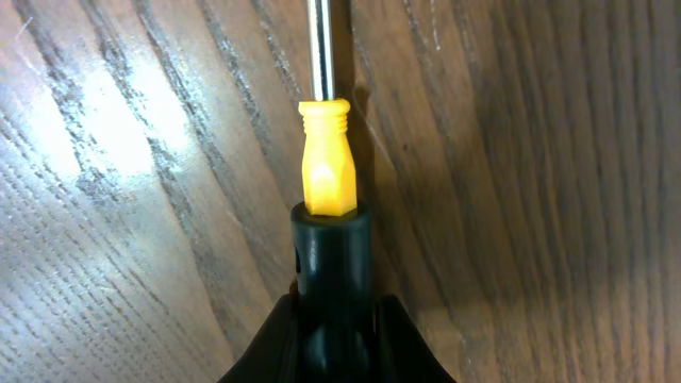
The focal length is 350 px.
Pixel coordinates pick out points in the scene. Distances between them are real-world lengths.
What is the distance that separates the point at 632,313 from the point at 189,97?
14.2 cm

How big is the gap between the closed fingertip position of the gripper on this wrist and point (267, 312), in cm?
2.1

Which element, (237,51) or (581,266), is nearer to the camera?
(237,51)

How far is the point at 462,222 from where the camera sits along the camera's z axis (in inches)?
3.62

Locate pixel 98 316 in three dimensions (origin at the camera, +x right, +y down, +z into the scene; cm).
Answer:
(-6.9, 3.5, 9.6)

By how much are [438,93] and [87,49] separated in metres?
0.08

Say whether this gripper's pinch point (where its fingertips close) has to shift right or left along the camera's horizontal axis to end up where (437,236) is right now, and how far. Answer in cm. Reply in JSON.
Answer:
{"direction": "right", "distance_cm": 2.6}

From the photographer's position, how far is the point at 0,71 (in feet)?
0.24

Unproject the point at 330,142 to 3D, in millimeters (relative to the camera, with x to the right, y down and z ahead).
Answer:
(-3, -11, 73)

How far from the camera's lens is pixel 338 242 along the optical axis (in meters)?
0.07

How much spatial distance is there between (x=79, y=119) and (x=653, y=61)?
13.2 cm

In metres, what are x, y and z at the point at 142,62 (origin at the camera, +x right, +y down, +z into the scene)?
(-0.043, -0.028, 0.073)

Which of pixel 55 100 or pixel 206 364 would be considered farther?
pixel 206 364

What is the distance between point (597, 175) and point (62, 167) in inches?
5.23

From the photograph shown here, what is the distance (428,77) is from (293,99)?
0.03 m

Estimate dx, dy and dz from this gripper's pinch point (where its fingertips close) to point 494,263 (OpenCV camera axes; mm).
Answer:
(44, -14, 2)

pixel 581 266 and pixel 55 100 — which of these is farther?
pixel 581 266

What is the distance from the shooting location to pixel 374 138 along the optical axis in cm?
8.2

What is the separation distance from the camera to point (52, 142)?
0.08m

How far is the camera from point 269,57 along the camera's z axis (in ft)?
0.24

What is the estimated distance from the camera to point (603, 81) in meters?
0.08

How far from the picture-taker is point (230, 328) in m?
0.10

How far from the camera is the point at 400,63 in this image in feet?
0.25

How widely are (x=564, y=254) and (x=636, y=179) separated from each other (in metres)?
0.03

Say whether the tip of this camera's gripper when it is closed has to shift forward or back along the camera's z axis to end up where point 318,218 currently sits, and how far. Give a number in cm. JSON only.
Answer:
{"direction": "back", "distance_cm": 1.9}
